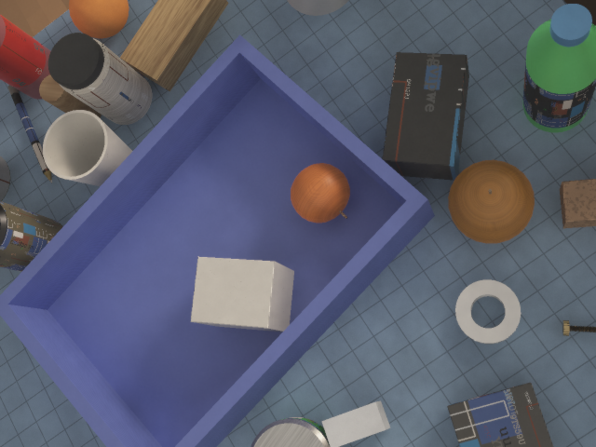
Q: I'm checking: the cup at (83, 148) further than 46 cm from the camera? True or false?
A: True
Q: I want to know how far the block at (356, 425) is from the camera. Report lengths in cm.
A: Close to 71.7 cm.
Q: How far away does the pen at (30, 130) sit from the point where this was shot in cm?
A: Close to 90.1 cm.
Q: Which lies at the greater depth: the spot at (222, 261) or the bottle at (561, 70)?
A: The spot at (222, 261) sits farther back.
Q: What distance is the spot at (464, 315) from the camera at in cm?
A: I'd estimate 72.4 cm.
Q: Estimate, in the real 3D scene, the distance from the bottle at (561, 70) to the spot at (222, 261). Report lengths in cm.
A: My estimate is 34.9 cm.
